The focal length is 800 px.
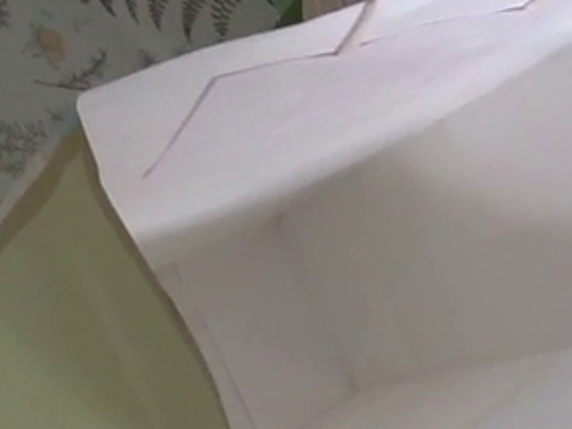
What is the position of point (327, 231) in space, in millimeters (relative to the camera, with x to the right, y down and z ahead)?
(22, 10, 423)

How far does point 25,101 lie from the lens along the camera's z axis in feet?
1.31

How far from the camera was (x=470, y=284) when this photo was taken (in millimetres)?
349

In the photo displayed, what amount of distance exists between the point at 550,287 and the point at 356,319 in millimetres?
134

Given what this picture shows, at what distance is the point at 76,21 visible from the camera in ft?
1.40

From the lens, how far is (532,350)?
332 millimetres

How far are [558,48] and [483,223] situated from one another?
0.295ft

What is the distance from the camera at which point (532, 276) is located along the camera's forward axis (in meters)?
0.32

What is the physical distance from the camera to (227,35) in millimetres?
474

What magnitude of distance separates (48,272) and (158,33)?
31.9 cm

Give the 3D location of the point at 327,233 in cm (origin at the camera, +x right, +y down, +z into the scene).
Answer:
(2.3, 1.1, 42.4)

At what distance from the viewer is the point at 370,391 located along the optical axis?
0.42 m

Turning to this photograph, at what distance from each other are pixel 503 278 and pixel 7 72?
0.26 metres

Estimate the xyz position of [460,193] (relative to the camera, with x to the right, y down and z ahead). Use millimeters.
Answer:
(73, -9, 330)

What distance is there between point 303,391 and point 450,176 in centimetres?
15.9

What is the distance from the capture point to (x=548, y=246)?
0.31 metres

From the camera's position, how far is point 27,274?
0.16m

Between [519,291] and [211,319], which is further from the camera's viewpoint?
[211,319]

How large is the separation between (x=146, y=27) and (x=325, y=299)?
17.8cm
